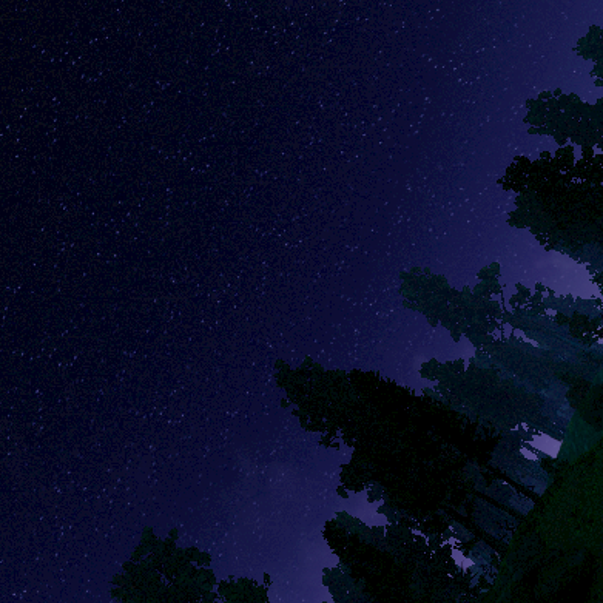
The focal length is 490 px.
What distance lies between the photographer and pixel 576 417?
7855 centimetres

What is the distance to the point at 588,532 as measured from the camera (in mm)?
23426

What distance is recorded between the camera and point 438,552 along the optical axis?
68740 mm

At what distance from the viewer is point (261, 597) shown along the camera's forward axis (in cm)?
6853

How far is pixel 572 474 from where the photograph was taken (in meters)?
27.1

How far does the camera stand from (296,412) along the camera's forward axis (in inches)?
2747
